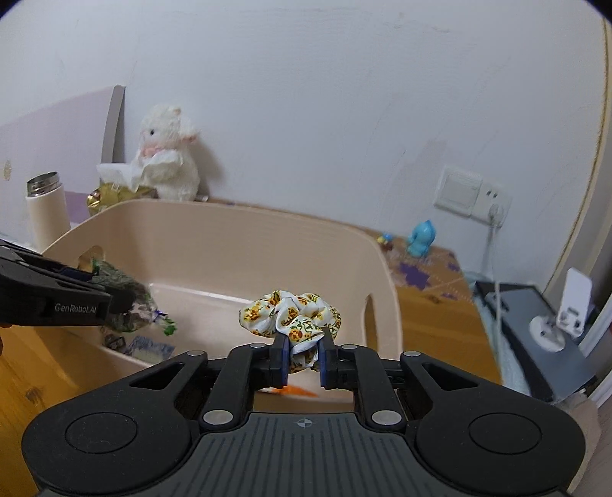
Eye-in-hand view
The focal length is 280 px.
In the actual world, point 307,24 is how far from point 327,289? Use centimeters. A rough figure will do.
50 cm.
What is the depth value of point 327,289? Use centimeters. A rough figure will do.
31 cm.
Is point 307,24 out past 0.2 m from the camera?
Yes.
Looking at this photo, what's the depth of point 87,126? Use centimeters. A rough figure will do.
51 cm.
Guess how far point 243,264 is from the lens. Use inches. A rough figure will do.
12 in.
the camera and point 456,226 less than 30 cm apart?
No.
